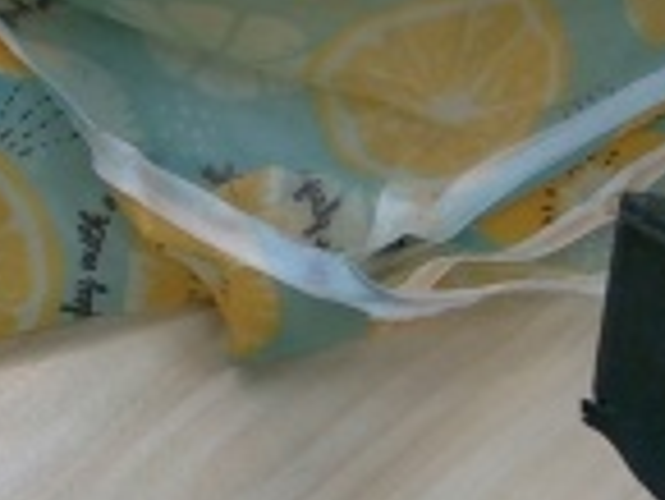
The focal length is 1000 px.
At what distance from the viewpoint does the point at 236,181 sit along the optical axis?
17.8cm

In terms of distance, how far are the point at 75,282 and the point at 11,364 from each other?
0.82 inches

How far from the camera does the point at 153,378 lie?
179 millimetres

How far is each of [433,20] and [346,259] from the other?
0.043 m

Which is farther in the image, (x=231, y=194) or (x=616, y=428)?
(x=231, y=194)

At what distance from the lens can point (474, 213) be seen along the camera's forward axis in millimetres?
194

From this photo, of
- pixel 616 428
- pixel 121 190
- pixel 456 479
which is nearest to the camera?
pixel 616 428

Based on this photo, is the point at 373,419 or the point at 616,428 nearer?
the point at 616,428

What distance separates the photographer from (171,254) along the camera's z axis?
0.555 feet

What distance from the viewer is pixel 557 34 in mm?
182

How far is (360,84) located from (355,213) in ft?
0.077

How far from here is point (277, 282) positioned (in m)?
0.164

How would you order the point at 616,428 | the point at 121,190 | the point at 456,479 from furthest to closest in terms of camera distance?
the point at 456,479
the point at 121,190
the point at 616,428

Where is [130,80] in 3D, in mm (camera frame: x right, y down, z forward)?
(-38, -31, 180)

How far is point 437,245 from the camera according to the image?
0.629 ft

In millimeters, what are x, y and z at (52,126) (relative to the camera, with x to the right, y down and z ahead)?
(-48, -21, 165)

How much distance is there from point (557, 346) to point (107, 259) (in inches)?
3.43

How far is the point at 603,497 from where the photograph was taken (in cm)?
18.6

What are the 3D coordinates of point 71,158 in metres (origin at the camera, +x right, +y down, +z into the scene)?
(-0.045, -0.016, 0.165)

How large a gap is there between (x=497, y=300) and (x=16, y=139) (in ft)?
0.319

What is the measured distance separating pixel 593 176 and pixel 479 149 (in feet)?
0.093

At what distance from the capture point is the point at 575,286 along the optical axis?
0.619 feet
